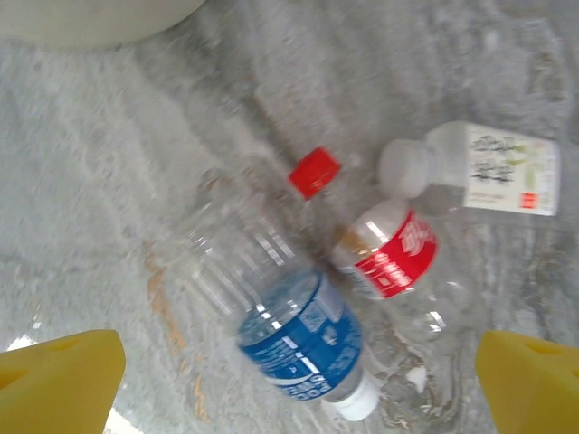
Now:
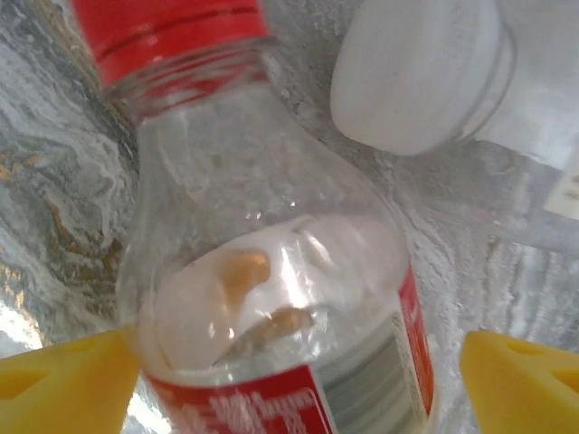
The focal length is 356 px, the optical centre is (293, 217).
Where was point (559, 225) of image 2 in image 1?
[499, 220]
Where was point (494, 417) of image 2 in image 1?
on the gripper
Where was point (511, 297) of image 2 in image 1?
[482, 260]
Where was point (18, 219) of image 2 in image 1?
[276, 218]
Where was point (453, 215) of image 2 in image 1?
[441, 215]
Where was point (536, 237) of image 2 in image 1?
[488, 226]
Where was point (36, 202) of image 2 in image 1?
[282, 212]
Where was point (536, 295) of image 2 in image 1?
[497, 259]
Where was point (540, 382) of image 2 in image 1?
on the gripper
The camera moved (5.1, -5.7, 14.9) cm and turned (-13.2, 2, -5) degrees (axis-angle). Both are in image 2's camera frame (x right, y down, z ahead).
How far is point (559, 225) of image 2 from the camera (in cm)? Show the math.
Match in image 1: (499, 220)
Lens distortion: small
With the camera's turn undone = (499, 220) rotated by (13.2, -2, 5) degrees = (489, 155)
Shift in x = 489 − 559 = -70 px
Pixels from centre = 489 − 293 = 196 px
Depth = (focal length × move right − pixels from centre × move ahead) / shift = (356 × 5.1 − 196 × 14.9) / (-70) = (1815.6 − 2920.4) / (-70) = -1104.8 / (-70) = 15.8 cm
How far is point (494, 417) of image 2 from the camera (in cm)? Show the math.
Match in image 1: it moves with the camera, so can't triangulate
Estimated depth ≈ 7.8 cm
